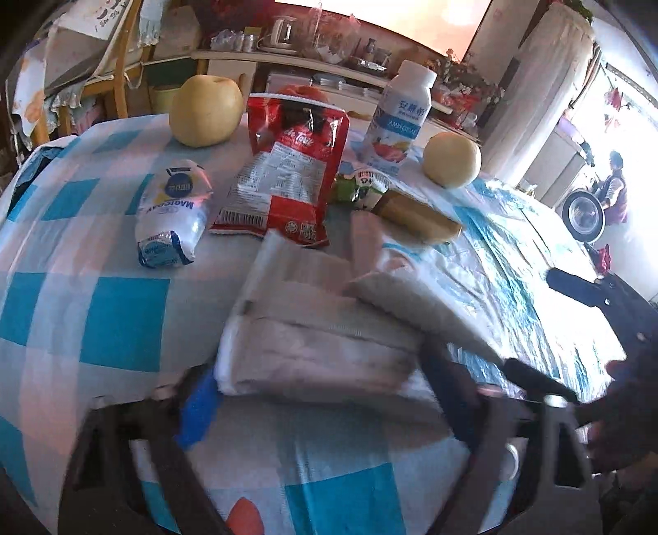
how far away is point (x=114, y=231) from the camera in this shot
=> 13.0 centimetres
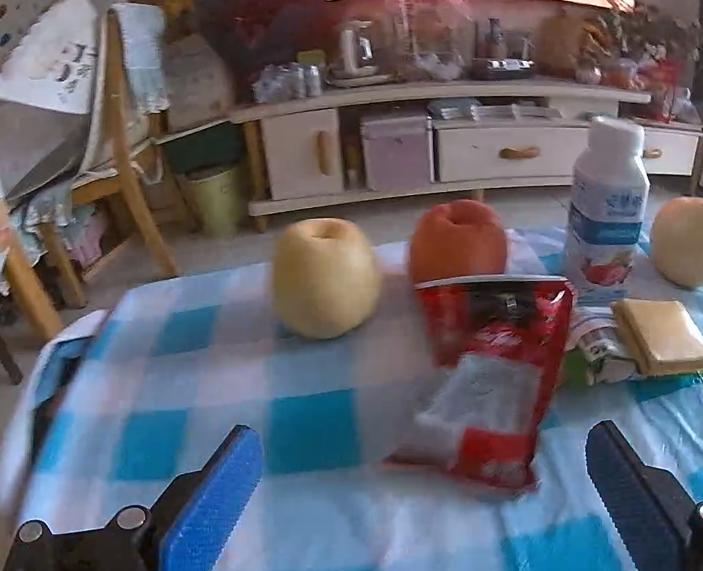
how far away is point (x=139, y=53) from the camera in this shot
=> 98.5 centimetres
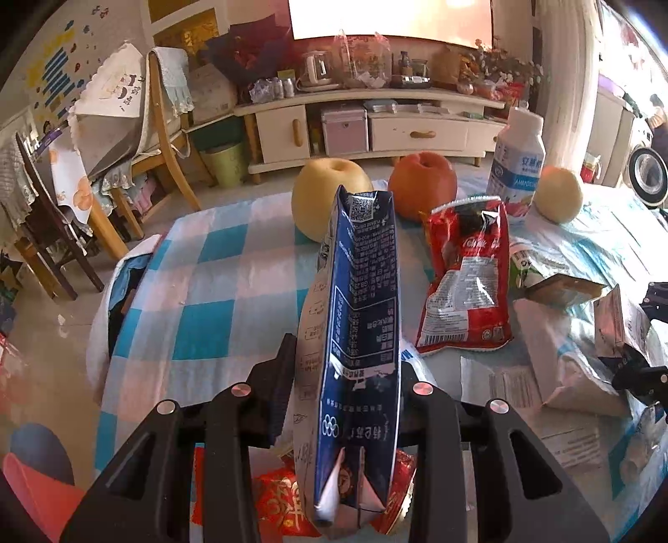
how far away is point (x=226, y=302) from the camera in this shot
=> 21.1 centimetres
